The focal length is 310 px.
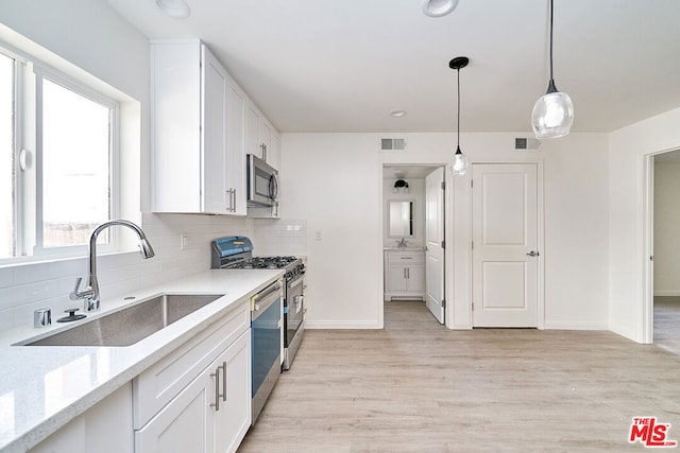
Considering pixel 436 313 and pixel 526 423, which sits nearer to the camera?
pixel 526 423

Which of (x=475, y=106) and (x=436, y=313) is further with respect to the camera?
(x=436, y=313)

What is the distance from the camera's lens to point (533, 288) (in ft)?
12.3

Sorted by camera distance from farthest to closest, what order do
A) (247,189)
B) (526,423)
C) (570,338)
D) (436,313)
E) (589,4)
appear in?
(436,313) → (570,338) → (247,189) → (526,423) → (589,4)

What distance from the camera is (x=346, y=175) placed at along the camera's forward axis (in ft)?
12.4

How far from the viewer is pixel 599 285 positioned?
371cm

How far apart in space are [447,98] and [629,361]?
2970 mm

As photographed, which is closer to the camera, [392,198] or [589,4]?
[589,4]

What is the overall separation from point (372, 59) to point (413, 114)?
1158 mm

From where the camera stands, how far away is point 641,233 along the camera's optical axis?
3312 millimetres

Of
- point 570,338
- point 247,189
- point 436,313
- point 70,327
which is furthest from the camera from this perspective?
point 436,313

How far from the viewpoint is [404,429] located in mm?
1922

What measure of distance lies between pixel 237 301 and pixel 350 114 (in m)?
2.26

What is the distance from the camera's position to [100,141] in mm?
1719

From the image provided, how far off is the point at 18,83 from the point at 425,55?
83.6 inches

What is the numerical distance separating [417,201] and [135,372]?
5.43m

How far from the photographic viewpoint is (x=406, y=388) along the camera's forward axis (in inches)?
93.6

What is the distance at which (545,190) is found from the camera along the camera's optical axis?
372 cm

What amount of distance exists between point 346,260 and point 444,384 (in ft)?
5.72

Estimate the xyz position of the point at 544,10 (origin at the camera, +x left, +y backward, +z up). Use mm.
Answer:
(-1066, -1596, 1130)

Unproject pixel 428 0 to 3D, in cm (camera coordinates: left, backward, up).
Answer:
(-44, -151, 112)

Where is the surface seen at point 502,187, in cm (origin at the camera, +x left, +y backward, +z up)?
(-198, -374, 48)

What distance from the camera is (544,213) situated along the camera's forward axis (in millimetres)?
3719
